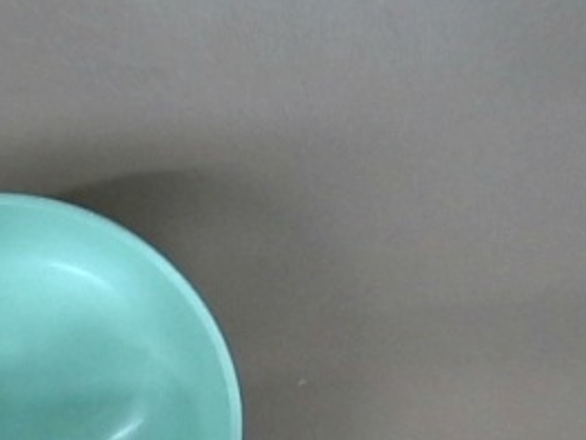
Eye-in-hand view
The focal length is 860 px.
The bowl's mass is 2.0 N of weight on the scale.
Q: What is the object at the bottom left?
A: A mint-green bowl.
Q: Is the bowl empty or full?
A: The visible part of the bowl is empty.
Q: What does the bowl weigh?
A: 2.0 N
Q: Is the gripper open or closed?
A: The gripper can't be seen in this photo, so I can't tell.
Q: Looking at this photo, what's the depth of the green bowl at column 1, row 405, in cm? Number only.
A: 26.9
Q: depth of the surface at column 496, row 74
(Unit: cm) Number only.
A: 28.0
